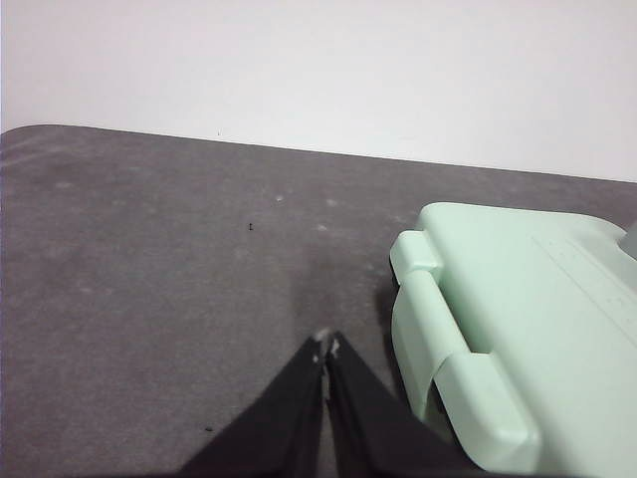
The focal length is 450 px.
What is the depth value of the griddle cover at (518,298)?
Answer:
Around 246 mm.
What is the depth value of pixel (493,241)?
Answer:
Around 304 mm.
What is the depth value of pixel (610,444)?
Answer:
Around 165 mm.
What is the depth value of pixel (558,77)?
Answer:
Around 686 mm.
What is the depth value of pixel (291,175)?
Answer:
Around 607 mm.
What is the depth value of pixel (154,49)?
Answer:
Around 621 mm.
